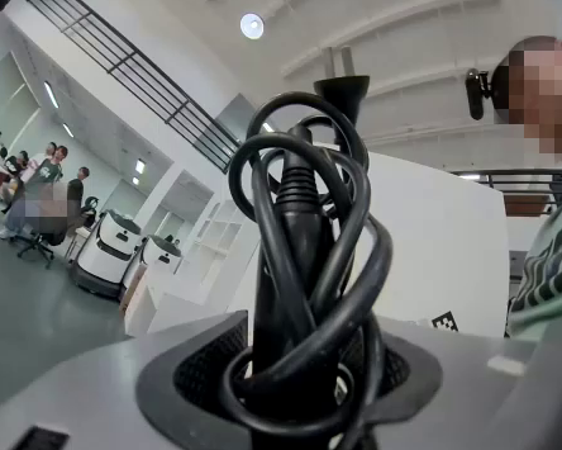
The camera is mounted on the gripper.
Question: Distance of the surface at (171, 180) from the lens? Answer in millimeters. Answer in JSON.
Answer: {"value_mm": 3094}

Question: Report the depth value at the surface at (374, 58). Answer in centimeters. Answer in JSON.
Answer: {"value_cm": 323.6}

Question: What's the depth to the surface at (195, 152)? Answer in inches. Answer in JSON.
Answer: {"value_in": 133.1}

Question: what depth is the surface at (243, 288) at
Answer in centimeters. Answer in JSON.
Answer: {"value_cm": 170.2}

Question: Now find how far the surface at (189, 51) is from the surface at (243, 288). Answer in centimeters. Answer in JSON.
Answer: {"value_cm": 483.9}

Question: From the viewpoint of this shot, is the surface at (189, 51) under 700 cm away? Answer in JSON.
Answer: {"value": true}

